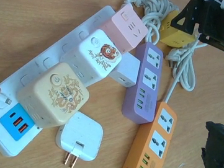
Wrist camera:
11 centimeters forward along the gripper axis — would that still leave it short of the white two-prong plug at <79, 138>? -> yes
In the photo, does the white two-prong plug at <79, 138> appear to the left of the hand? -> yes
